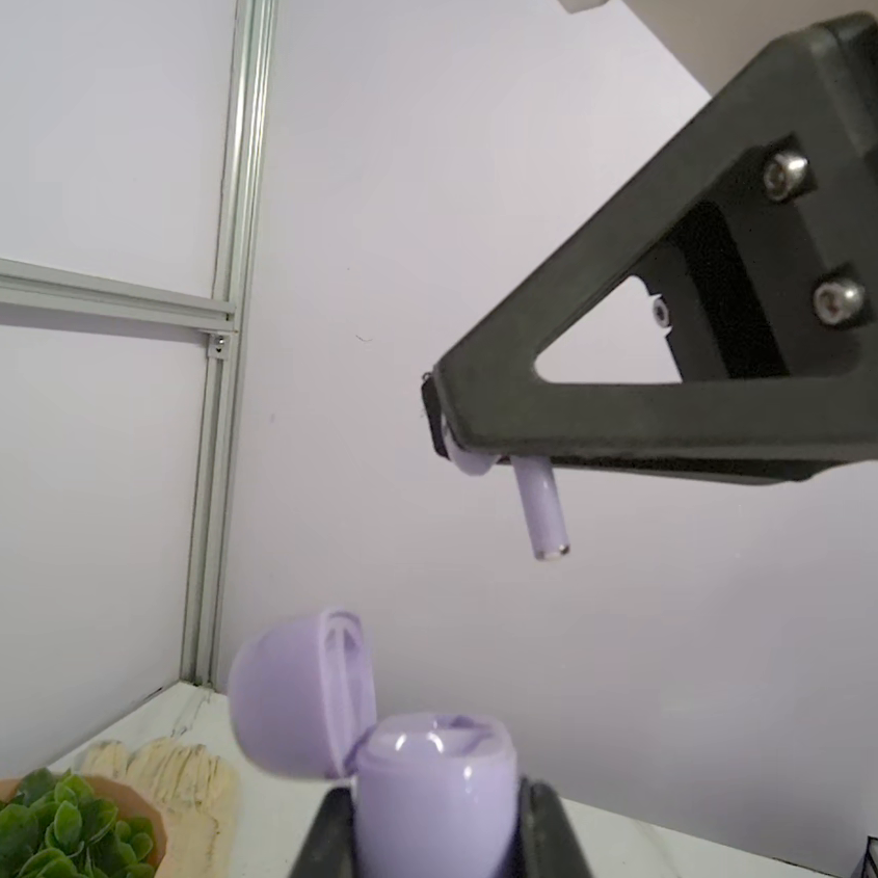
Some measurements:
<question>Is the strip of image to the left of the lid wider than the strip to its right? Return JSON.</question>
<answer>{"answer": "no"}</answer>
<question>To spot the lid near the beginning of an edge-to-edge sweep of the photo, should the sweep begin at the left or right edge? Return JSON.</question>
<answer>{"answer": "left"}</answer>
